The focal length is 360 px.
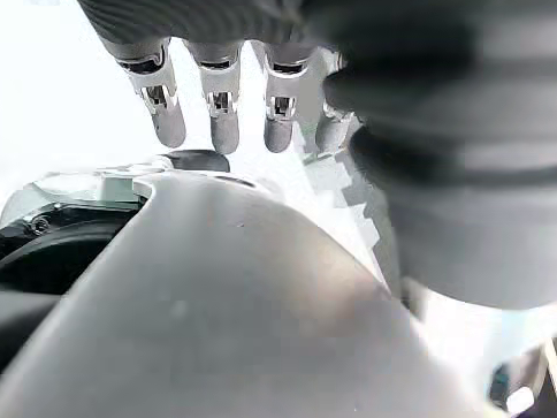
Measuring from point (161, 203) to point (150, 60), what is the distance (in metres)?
0.047

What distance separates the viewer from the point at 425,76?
5.4 cm

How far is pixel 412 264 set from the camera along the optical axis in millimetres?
73

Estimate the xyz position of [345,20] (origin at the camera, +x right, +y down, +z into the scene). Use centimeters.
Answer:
(1.0, -2.8, 5.6)

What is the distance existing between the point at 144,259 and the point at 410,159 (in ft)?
0.228

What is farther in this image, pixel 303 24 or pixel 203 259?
pixel 203 259

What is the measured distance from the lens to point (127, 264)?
92mm

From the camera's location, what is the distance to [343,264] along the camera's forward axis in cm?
10.4

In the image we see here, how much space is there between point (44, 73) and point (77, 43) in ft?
0.247

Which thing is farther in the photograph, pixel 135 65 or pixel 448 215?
pixel 135 65

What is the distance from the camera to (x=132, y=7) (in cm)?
7.8

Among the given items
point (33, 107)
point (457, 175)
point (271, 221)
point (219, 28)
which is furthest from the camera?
point (33, 107)

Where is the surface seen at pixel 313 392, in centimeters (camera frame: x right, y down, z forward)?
(0.7, 3.6, 7.0)

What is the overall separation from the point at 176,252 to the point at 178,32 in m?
0.055

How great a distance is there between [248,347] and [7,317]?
71mm

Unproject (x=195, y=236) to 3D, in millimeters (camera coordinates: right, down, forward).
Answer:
(-24, 8, 102)

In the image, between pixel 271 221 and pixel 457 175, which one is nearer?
pixel 457 175

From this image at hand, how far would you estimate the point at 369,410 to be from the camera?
7.0 cm

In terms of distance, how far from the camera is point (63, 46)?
0.592 metres

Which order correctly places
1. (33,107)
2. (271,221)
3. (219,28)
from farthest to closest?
1. (33,107)
2. (271,221)
3. (219,28)

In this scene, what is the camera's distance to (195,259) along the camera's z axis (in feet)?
0.310

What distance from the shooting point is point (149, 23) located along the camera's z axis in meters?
0.084

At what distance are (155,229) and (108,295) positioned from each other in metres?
0.029
